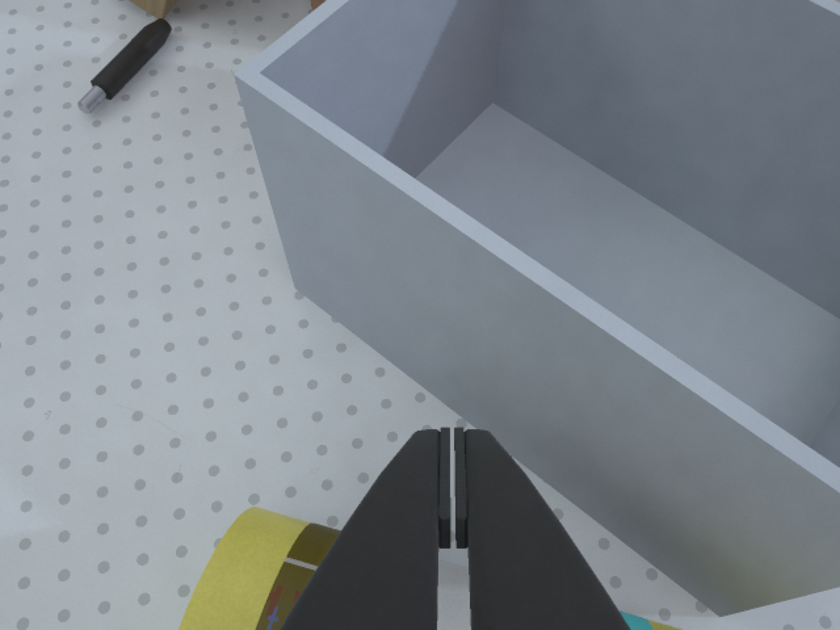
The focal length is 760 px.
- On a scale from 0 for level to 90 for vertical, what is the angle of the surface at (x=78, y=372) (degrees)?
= 0
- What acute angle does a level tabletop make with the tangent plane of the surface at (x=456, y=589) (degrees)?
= 47
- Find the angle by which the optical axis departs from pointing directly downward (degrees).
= 27
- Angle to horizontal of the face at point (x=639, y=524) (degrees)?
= 90
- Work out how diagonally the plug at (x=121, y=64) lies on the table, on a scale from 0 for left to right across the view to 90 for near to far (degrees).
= 61
